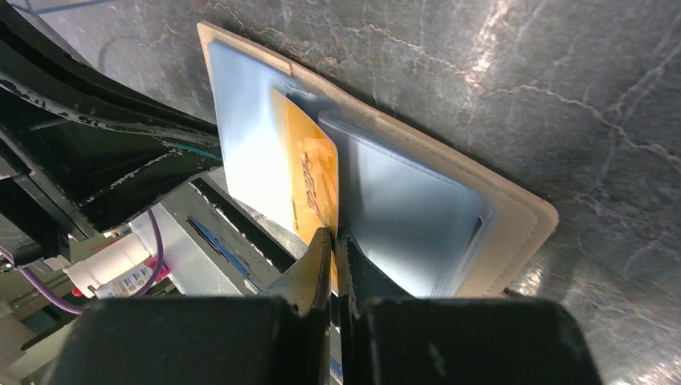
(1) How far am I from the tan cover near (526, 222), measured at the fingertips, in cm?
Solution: 7.7cm
